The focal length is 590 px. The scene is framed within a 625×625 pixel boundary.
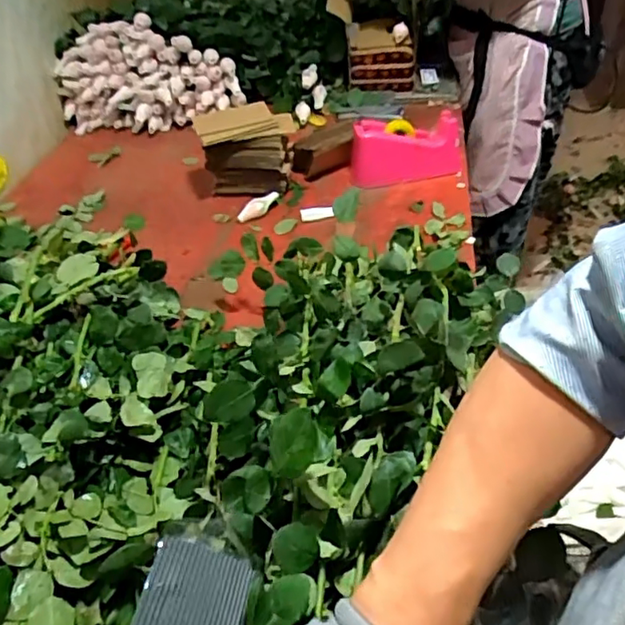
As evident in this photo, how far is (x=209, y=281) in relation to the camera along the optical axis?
960 millimetres

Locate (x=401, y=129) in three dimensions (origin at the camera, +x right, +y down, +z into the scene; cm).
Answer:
(16.9, -34.6, 111.4)

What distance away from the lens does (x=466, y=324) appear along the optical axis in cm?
68.1

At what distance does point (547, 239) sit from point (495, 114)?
115.0cm

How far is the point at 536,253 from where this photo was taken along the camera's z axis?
2404 mm

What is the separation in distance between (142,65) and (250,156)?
471 mm

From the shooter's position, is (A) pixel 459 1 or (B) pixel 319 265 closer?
(B) pixel 319 265

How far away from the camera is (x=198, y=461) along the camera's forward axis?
2.029 ft

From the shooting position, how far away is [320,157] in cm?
116.7

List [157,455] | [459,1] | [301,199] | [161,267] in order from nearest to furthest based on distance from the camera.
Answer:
[157,455] → [161,267] → [301,199] → [459,1]

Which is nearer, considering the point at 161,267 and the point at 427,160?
the point at 161,267

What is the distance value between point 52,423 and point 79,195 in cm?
72.8

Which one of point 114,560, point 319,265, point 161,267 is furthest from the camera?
point 161,267

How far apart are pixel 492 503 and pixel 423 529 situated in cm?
4.2

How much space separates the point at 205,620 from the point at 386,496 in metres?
0.149

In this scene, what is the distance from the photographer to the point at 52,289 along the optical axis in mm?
719

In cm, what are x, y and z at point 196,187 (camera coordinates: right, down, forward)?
(-23.1, -24.8, 116.8)

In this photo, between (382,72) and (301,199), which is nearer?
(301,199)

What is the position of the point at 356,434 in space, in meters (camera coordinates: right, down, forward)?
(0.040, 0.109, 0.526)

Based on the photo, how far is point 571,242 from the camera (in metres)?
2.384

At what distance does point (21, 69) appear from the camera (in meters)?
1.287

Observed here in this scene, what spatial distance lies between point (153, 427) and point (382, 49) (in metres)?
1.146

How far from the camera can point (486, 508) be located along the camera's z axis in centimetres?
33.2
